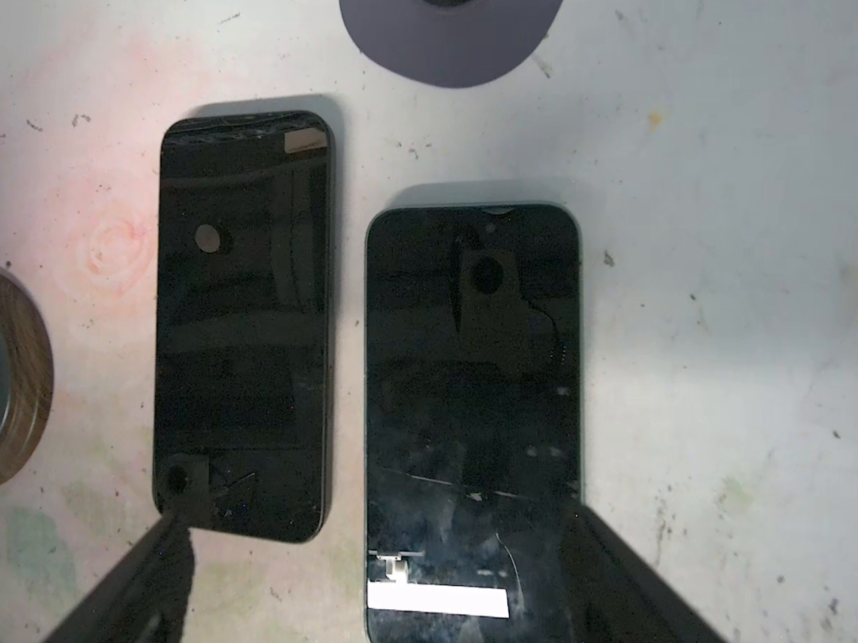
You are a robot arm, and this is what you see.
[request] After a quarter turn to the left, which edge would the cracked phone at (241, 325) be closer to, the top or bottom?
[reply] bottom
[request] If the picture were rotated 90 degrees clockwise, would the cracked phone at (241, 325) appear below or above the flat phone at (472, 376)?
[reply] above
